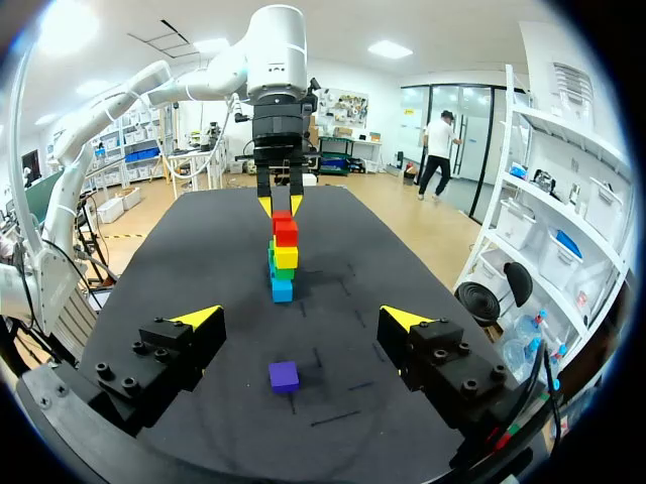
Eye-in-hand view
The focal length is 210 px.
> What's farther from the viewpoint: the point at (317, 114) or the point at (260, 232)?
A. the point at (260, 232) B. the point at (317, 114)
B
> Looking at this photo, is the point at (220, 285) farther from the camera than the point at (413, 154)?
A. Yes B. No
B
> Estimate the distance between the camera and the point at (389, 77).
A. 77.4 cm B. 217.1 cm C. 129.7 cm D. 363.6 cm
D
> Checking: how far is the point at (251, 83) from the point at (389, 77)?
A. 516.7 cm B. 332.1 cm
A
